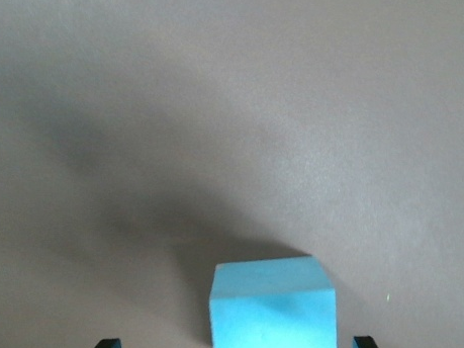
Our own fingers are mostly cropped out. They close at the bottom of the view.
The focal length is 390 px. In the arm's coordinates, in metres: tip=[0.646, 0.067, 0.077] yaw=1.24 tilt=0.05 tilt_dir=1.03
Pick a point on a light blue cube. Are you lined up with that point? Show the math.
Light blue cube: pixel (272, 307)
Spot straight below the gripper: (238, 315)
Offset right in the picture ≈ 0.017 m
Offset up in the picture ≈ 0.004 m
Picture right, in the arm's axes = (cos(yaw), sin(yaw)) = (cos(1.24), sin(1.24)) = (0.325, 0.946)
Picture up, in the arm's axes = (-sin(yaw), cos(yaw)) = (-0.946, 0.325)
Move = offset right × picture right + offset up × picture up = 0.017 × (0.325, 0.946) + 0.004 × (-0.946, 0.325) = (0.002, 0.017) m
New position = tip + move = (0.646, 0.067) + (0.002, 0.017) = (0.648, 0.084) m
Distance to move = √(0.002² + 0.017²) = 0.017 m
Lined up (within 0.02 m)? 0.017 < 0.02, so yes
